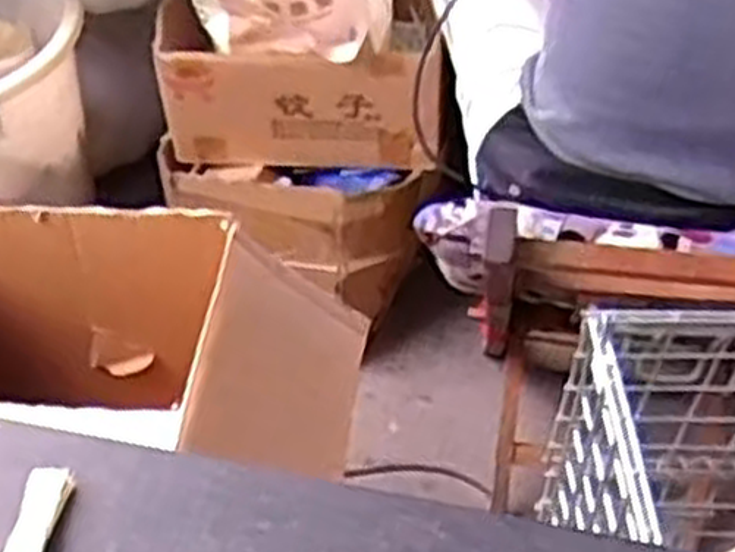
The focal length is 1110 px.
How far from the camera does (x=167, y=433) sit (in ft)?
3.466

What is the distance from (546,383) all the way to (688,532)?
1.215 feet

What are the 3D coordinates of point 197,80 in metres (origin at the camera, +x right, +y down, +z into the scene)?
(-0.221, -0.252, 1.447)

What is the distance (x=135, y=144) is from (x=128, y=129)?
1.11 inches

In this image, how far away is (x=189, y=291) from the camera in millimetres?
1254

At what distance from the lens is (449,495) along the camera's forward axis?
1.516 metres

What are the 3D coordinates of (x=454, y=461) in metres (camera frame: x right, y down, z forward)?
(0.119, 0.257, 1.529)

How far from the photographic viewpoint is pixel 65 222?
120.4 centimetres

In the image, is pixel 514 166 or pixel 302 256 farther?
pixel 302 256

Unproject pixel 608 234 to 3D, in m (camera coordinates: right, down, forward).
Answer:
(0.225, -0.037, 1.077)

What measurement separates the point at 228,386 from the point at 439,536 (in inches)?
19.09

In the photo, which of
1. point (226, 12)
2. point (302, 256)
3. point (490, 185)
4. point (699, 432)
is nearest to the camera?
point (699, 432)

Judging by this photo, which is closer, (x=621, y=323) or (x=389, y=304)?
(x=621, y=323)

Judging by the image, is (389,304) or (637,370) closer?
(637,370)

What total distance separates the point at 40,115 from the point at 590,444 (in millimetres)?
875

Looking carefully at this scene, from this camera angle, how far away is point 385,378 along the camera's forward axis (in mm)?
1626

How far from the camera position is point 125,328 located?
129.5 centimetres

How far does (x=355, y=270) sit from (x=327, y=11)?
366 mm

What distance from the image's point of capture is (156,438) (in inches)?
41.78

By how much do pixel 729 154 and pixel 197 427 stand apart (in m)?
0.564

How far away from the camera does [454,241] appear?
1099 mm

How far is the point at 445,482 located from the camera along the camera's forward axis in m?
1.518

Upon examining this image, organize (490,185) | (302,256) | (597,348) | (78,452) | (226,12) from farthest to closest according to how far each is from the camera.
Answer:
(302,256)
(226,12)
(490,185)
(597,348)
(78,452)
